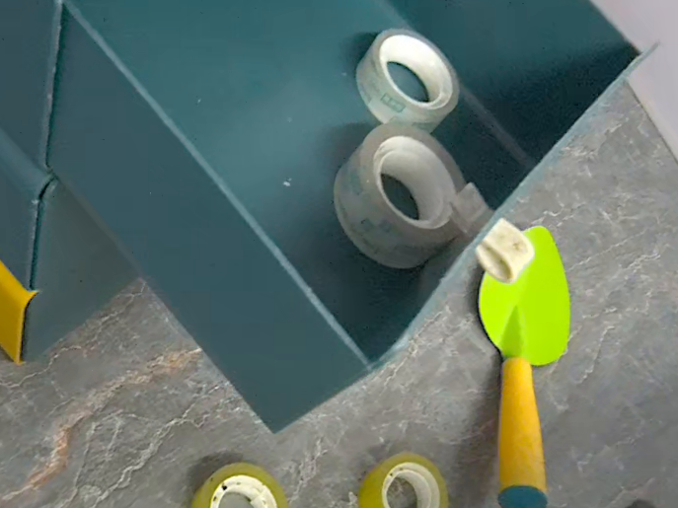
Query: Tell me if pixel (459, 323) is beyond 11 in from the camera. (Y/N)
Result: Y
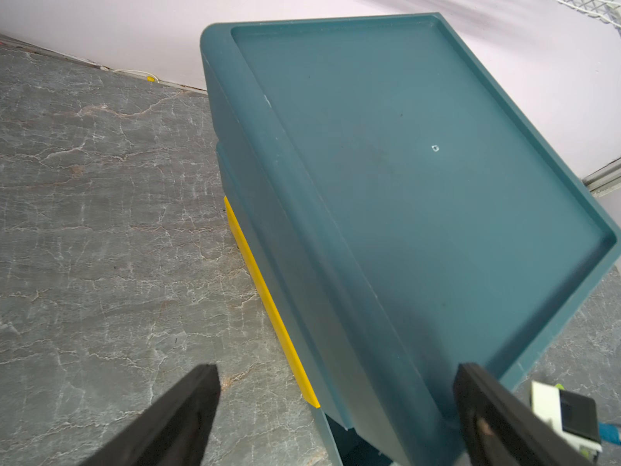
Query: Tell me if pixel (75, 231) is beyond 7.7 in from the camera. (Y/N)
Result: Y
